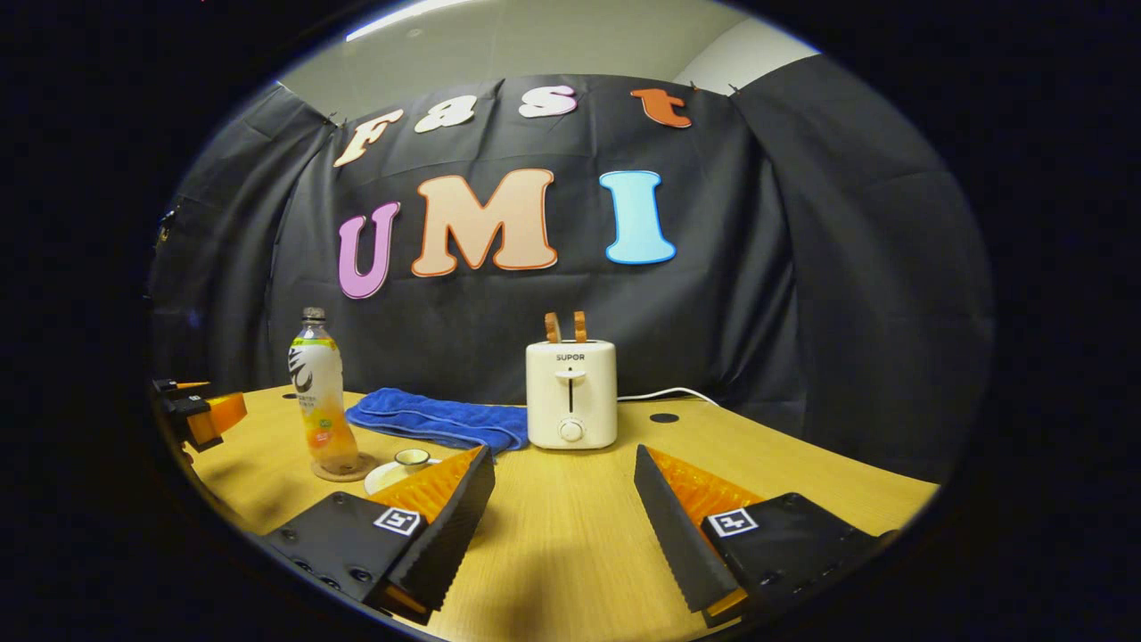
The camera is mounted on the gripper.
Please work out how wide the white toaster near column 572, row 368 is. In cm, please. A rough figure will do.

13 cm

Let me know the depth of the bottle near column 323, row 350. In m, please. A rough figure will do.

0.24 m

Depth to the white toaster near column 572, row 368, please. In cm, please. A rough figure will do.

39 cm

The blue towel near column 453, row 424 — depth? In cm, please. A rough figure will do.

42 cm

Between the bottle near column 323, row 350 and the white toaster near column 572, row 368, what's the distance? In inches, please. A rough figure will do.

13 in

